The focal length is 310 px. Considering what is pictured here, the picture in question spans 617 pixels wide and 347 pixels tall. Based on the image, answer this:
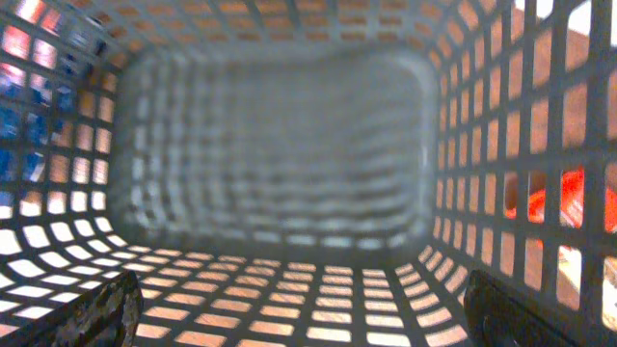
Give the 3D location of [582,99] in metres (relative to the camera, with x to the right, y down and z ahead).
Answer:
(0.120, -0.032, 0.134)

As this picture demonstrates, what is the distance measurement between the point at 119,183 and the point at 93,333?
13.32 inches

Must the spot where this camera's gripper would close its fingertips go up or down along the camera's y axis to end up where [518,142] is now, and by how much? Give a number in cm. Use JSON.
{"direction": "up", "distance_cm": 5.2}

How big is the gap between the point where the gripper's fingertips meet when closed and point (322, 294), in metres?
0.166

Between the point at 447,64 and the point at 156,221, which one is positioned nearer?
the point at 447,64

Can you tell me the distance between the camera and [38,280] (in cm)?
23.9

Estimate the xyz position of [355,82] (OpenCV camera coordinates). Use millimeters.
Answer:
(53, -97, 336)

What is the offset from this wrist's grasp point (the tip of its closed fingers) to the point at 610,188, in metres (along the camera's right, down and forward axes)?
(0.117, -0.029, 0.024)

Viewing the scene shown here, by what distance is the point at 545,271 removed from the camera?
0.147 metres

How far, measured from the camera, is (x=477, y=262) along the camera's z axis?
0.695ft

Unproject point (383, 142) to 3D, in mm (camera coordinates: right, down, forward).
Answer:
(81, -32, 327)

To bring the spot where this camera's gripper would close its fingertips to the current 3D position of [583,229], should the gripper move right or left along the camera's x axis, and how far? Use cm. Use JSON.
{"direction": "right", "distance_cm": 11.5}

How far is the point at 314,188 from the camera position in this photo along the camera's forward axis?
335 mm

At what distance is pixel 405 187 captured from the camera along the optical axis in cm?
32.2

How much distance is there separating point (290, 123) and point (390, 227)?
0.153 m

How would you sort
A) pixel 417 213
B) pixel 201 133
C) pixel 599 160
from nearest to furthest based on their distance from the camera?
1. pixel 599 160
2. pixel 417 213
3. pixel 201 133

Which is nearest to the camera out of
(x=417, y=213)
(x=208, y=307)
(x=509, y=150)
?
(x=509, y=150)

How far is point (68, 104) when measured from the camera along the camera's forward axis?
1.012 feet

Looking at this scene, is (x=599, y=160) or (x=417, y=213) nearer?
(x=599, y=160)

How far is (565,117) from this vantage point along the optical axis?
143 mm

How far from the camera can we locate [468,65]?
252mm

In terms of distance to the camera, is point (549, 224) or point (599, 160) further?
point (549, 224)

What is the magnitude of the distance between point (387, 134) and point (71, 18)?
322 mm

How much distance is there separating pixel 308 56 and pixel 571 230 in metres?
0.283

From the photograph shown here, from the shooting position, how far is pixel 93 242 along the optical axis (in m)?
0.315

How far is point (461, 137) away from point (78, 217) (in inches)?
14.71

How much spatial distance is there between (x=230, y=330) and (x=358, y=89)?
0.256 meters
